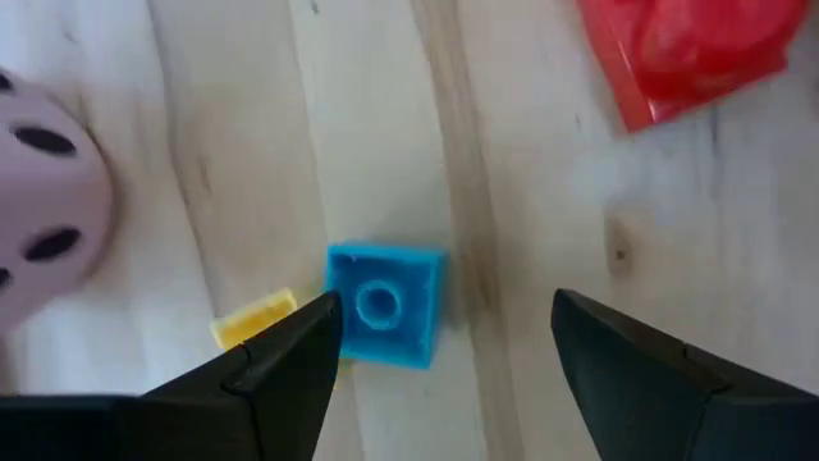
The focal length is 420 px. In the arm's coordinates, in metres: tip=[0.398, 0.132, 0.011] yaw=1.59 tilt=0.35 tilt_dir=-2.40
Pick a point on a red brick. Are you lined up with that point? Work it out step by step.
Red brick: at (677, 51)
Where the gripper would land: (463, 287)
Gap right in the picture ≈ 0.052 m
Gap up in the picture ≈ 0.061 m
Picture right, in the arm's axes = (cos(yaw), sin(yaw)) = (cos(1.59), sin(1.59)) = (-0.019, 1.000)
Picture up, in the arm's axes = (-sin(yaw), cos(yaw)) = (-1.000, -0.019)
Move = gap right × picture right + gap up × picture up = 0.052 × (-0.019, 1.000) + 0.061 × (-1.000, -0.019) = (-0.062, 0.051) m
New position = tip + move = (0.398, 0.132) + (-0.062, 0.051) = (0.336, 0.183) m
Length of the move = √((-0.062)² + 0.051²) = 0.080 m
Lined up (within 0.02 m)? 0.080 ≥ 0.02, so no
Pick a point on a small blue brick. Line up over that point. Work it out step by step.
Small blue brick: at (381, 305)
Where the gripper would land: (463, 287)
Gap right in the picture ≈ -0.020 m
Gap up in the picture ≈ -0.003 m
Picture right, in the arm's axes = (cos(yaw), sin(yaw)) = (cos(1.59), sin(1.59)) = (-0.019, 1.000)
Picture up, in the arm's axes = (-sin(yaw), cos(yaw)) = (-1.000, -0.019)
Move = gap right × picture right + gap up × picture up = -0.020 × (-0.019, 1.000) + (-0.003) × (-1.000, -0.019) = (0.003, -0.020) m
New position = tip + move = (0.398, 0.132) + (0.003, -0.020) = (0.401, 0.112) m
Length of the move = √(0.003² + (-0.020)²) = 0.02022 m
Lined up to begin with (within 0.02 m)? 0.02022 ≥ 0.02, so no
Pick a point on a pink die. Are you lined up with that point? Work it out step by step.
Pink die: at (46, 219)
Where the gripper would land: (463, 287)
Gap right in the picture ≈ -0.129 m
Gap up in the picture ≈ 0.021 m
Picture right, in the arm's axes = (cos(yaw), sin(yaw)) = (cos(1.59), sin(1.59)) = (-0.019, 1.000)
Picture up, in the arm's axes = (-sin(yaw), cos(yaw)) = (-1.000, -0.019)
Move = gap right × picture right + gap up × picture up = -0.129 × (-0.019, 1.000) + 0.021 × (-1.000, -0.019) = (-0.019, -0.129) m
New position = tip + move = (0.398, 0.132) + (-0.019, -0.129) = (0.379, 0.003) m
Length of the move = √((-0.019)² + (-0.129)²) = 0.130 m
Lined up (within 0.02 m)? 0.130 ≥ 0.02, so no
